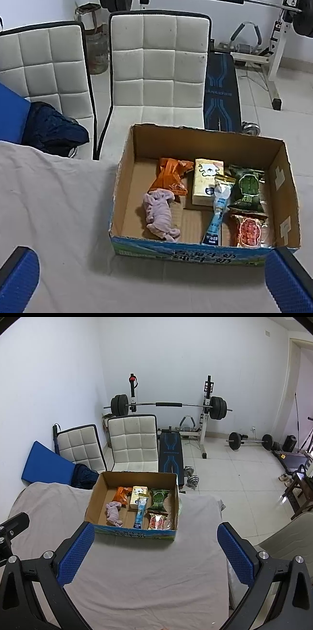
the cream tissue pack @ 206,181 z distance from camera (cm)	61.0
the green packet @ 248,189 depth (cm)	58.9
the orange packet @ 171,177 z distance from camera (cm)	61.4
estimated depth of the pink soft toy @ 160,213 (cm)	56.2
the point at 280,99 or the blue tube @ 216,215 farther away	point at 280,99
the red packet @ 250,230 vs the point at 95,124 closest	red packet @ 250,230
